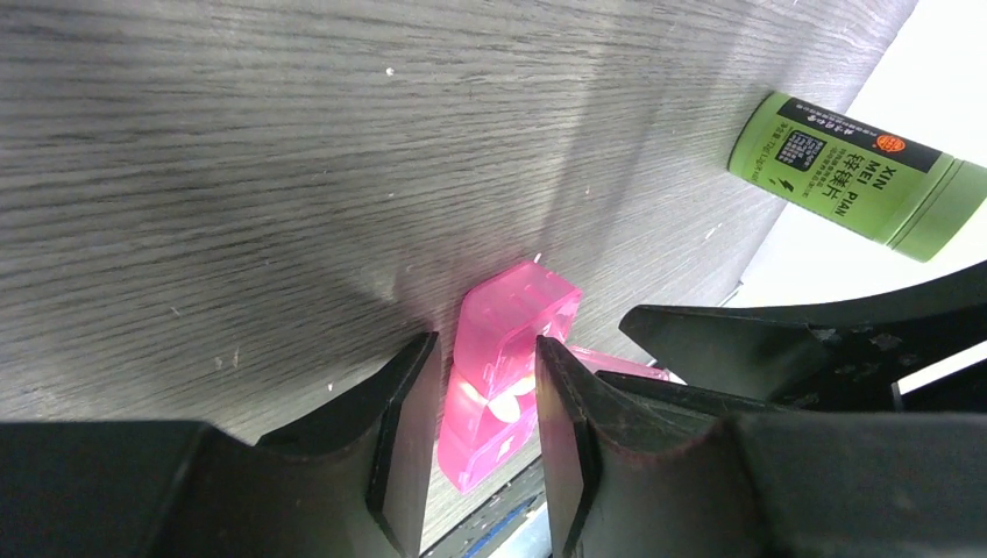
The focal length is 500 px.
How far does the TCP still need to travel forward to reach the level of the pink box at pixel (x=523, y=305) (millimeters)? About 6mm, forward only.
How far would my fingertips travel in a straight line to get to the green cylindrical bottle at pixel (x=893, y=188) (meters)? About 0.216m.
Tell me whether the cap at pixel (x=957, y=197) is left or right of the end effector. I'm going with right.
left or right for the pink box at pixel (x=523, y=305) The pink box at pixel (x=523, y=305)? right.
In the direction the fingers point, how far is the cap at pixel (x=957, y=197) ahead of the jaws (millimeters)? 86mm along the approach axis.
